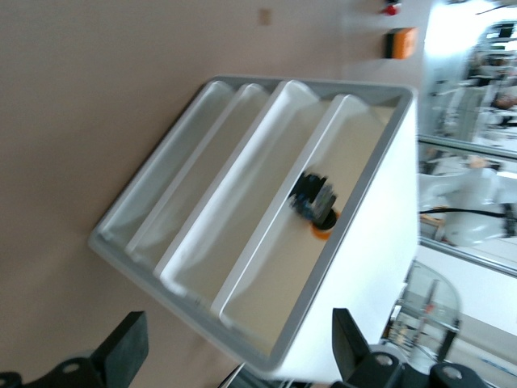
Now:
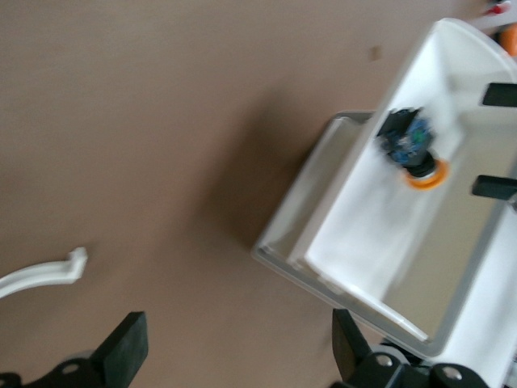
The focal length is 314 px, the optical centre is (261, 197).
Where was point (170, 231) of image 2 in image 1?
out of view
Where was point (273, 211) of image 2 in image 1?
[123, 187]
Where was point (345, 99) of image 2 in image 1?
[226, 62]
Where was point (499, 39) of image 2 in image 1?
[392, 40]
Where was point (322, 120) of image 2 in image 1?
[195, 81]
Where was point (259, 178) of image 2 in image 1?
[100, 142]
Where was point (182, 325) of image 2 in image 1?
out of view
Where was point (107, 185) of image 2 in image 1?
out of view
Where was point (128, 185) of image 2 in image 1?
out of view
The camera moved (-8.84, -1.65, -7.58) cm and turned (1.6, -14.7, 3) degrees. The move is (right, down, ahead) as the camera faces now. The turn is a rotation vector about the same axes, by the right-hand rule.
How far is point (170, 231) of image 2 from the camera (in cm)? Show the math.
Same point in image 1: out of view, so can't triangulate
Depth by eye ≈ 39.8 cm
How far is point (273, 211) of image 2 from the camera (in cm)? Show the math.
Same point in image 1: (123, 187)
Lens distortion: small
Corrected for the turn = (123, 187) rotated by (-1.6, 14.7, -3) degrees = (211, 201)
Parallax in x = 211 - 273 = -62 px
Pixels from centre = 211 - 261 = -50 px
Depth = (focal length * move right - pixels from centre * move ahead) / parallax = (314 * (-8.84) - (-50) * (-7.58)) / (-62) = (-2775.76 - 379) / (-62) = -3154.76 / (-62) = 50.9 cm
